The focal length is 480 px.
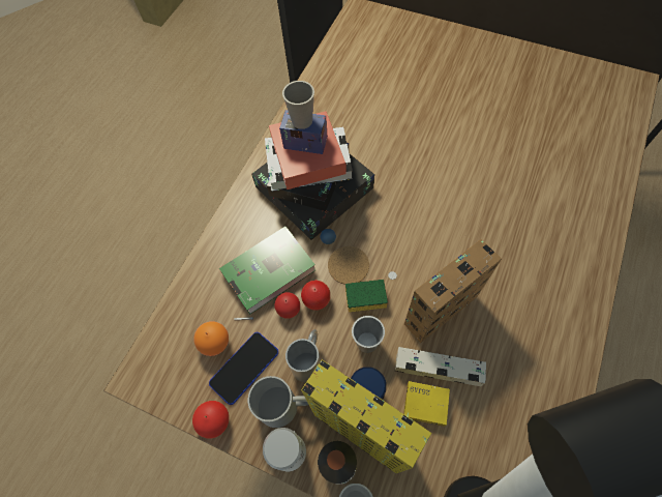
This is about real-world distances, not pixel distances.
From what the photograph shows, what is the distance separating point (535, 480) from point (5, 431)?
86.22 inches

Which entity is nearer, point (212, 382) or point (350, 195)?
point (212, 382)

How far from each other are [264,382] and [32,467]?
4.908 ft

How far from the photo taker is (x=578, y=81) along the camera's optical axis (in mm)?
1430

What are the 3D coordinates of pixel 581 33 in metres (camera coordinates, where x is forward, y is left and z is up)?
(1.420, -0.737, 0.631)

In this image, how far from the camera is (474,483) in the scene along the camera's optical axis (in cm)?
94.0

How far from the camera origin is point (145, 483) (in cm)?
186.3

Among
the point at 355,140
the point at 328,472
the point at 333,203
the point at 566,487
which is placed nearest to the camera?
the point at 566,487

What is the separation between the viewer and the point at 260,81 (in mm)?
2771

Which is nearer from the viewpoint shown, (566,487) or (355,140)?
(566,487)

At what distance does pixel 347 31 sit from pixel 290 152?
0.669 meters

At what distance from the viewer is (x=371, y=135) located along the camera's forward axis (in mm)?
1372

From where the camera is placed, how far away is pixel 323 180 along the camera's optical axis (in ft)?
3.829

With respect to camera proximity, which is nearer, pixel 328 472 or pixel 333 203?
pixel 328 472

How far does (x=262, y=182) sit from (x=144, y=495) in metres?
1.373

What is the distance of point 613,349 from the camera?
201.6 cm

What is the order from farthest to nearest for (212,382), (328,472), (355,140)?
(355,140) → (212,382) → (328,472)

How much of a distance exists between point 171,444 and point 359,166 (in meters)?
1.392

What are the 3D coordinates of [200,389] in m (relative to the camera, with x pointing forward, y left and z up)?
(1.076, 0.291, -0.314)

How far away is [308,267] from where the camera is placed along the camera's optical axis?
3.805ft

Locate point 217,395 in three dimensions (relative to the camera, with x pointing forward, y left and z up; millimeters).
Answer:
(1069, 251, -324)

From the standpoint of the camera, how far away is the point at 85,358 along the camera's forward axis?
6.857ft

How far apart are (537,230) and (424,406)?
536mm
